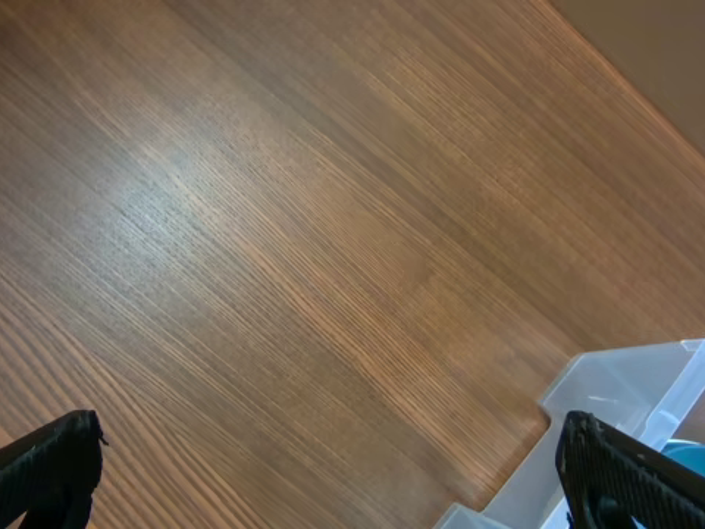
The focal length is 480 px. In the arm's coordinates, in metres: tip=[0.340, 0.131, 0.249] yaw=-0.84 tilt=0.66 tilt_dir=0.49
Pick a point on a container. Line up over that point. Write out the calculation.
Container: pixel (649, 390)
Where the gripper would land: (266, 376)
Error right in the image ≈ 0.225 m
Error up in the image ≈ -0.005 m
Image right, in the arm's axes = (cos(yaw), sin(yaw)) = (cos(-0.84), sin(-0.84)) = (0.667, -0.745)
Image up, in the arm's axes = (-sin(yaw), cos(yaw)) = (0.745, 0.667)
Move = error right · image right + error up · image up = 0.225 · (0.667, -0.745) + (-0.005) · (0.745, 0.667) = (0.146, -0.171) m
Goal = tip + move = (0.340, 0.131) + (0.146, -0.171) = (0.486, -0.040) m
Distance to move = √(0.146² + (-0.171)²) = 0.225 m
Lined up before moving (within 0.02 m)? 0.225 ≥ 0.02, so no
